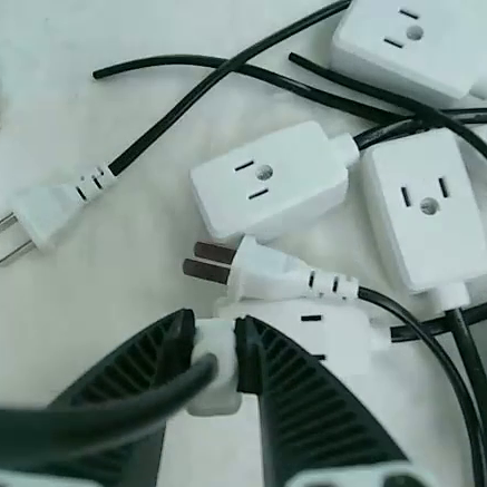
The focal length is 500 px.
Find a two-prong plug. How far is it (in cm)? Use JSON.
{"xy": [256, 272], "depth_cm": 15.7}
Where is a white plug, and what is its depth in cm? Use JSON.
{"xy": [266, 188], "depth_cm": 16.7}
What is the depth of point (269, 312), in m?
0.159
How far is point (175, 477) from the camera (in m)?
0.171
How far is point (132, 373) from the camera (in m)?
0.107
